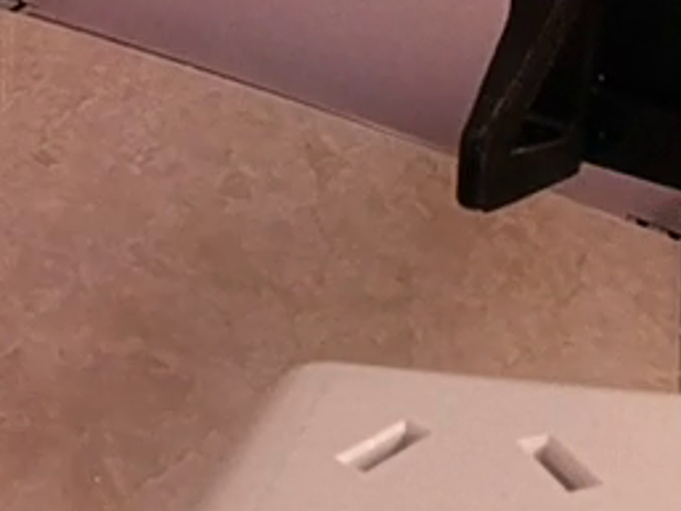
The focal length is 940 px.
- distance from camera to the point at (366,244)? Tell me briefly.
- That's 0.641 metres.
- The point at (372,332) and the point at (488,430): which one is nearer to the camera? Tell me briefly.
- Pretty sure it's the point at (488,430).
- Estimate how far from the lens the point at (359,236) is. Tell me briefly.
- About 0.646 metres from the camera.
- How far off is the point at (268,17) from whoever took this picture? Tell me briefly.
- About 0.829 metres.
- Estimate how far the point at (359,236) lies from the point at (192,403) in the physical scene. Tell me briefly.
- I get 0.193 metres.
